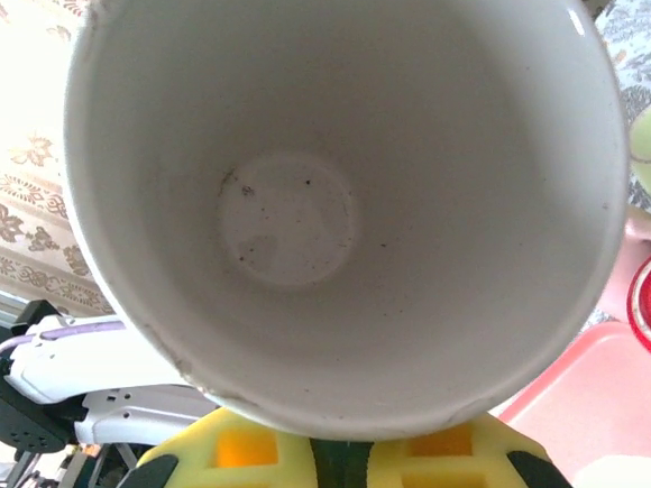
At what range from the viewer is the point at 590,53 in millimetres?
67

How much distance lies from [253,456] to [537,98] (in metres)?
0.079

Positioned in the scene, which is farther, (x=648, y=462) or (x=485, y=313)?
(x=648, y=462)

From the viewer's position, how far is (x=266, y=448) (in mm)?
71

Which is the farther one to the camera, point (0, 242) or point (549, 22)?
point (0, 242)

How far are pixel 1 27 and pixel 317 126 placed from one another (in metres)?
0.638

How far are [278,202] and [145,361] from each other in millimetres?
280

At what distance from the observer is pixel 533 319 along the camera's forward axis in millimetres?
68

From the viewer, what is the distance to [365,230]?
0.124m

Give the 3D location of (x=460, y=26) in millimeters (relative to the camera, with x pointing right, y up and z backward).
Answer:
(25, 41, -80)

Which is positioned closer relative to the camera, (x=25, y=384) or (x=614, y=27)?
(x=25, y=384)

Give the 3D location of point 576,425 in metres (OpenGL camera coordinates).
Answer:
(0.198, -0.143, -0.341)

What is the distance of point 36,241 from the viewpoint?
68.8 centimetres

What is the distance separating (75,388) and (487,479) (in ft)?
1.344

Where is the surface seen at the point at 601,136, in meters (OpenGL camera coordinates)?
(0.045, 0.017, -0.069)

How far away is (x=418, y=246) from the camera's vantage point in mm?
106

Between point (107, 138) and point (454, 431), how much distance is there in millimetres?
68

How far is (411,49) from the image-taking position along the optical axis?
9.0cm

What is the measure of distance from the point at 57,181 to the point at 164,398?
396 mm

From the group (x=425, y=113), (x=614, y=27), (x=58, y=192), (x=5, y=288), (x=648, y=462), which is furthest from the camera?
(x=5, y=288)

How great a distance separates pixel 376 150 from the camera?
11.5 centimetres

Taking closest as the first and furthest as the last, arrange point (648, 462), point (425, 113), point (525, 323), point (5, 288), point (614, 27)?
1. point (525, 323)
2. point (425, 113)
3. point (648, 462)
4. point (614, 27)
5. point (5, 288)

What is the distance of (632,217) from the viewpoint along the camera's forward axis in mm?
283
